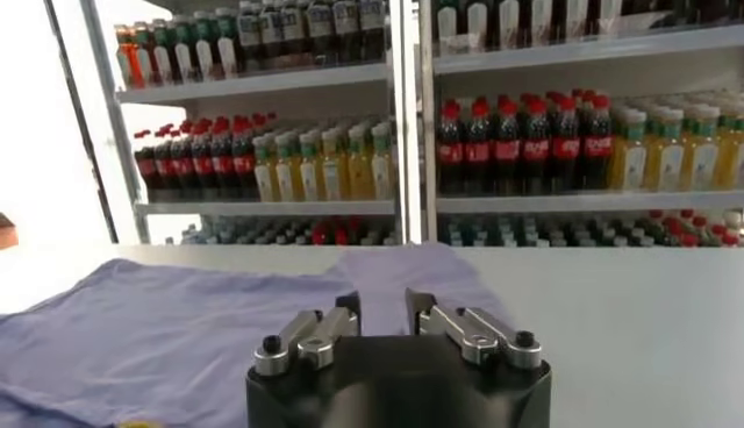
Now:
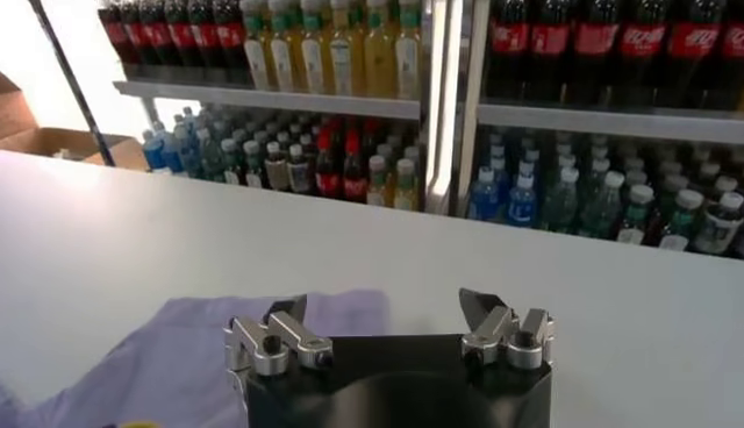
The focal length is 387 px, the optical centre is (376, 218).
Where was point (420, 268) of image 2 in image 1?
[414, 269]
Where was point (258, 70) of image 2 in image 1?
[265, 187]
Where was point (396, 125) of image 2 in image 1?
[374, 223]
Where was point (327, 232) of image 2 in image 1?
[355, 260]
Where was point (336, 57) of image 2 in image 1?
[327, 174]
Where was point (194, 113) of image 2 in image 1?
[197, 228]
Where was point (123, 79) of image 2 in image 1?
[145, 202]
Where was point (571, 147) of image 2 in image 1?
[509, 226]
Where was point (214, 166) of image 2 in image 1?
hidden
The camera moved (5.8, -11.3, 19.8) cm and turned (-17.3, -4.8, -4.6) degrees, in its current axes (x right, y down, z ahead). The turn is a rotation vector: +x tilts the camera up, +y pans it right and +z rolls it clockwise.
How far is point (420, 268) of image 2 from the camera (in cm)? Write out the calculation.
In image 1: (414, 269)
Lens distortion: small
Without the rotation = (414, 269) rotated by (17.3, 4.8, 4.6) degrees = (448, 155)
Parallax in y = 155 - 268 = -113 px
Pixels from centre = 155 - 218 = -63 px
Depth = (focal length * move down - pixels from centre * move ahead) / parallax = (387 * (-11.3) - (-63) * 19.8) / (-113) = (-4373.1 - (-1247.4)) / (-113) = -3125.7 / (-113) = 27.7 cm
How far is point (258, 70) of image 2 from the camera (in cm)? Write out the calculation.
In image 1: (265, 187)
Lens distortion: small
Without the rotation = (265, 187) rotated by (17.3, 4.8, 4.6) degrees = (300, 56)
Parallax in x = 300 - 258 = 42 px
Pixels from centre = 300 - 376 = -76 px
Depth = (focal length * move right - pixels from centre * move ahead) / parallax = (387 * 5.8 - (-76) * 19.8) / 42 = (2244.6 - (-1504.8)) / 42 = 3749.4 / 42 = 89.3 cm
